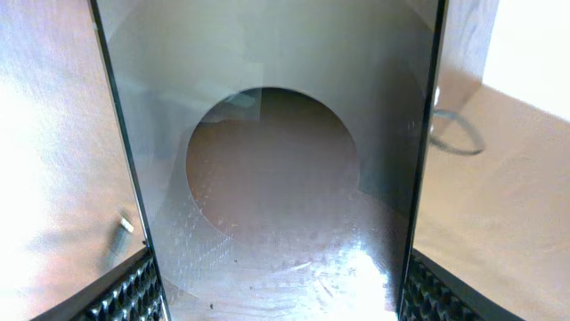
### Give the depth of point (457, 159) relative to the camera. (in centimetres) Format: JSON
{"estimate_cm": 81.0}

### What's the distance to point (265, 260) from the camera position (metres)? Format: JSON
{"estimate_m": 0.088}

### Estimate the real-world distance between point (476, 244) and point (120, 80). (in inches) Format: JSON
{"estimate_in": 34.9}

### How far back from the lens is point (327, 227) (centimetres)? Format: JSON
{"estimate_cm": 8.3}

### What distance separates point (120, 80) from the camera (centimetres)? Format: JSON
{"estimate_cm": 7.0}

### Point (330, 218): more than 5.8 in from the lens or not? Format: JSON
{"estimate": false}

